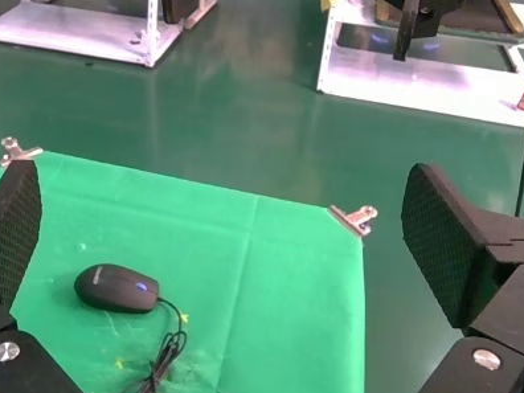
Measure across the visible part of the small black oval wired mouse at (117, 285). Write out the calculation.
Actual span ≈ 5.0 cm
Edges: (112, 309), (121, 267)
Span in pixels = √((121 − 112)² + (309 − 267)²) = 43 px
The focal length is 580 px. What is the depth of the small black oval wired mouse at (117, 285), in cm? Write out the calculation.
Depth = focal length × actual span / span in pixels = 580 × 5.0 / 43 = 67.4 cm
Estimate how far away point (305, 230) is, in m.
0.826
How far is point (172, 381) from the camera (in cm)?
61.8
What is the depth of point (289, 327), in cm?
68.6
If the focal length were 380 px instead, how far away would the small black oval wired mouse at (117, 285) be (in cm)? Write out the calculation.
Depth = focal length × actual span / span in pixels = 380 × 5.0 / 43 = 44.2 cm
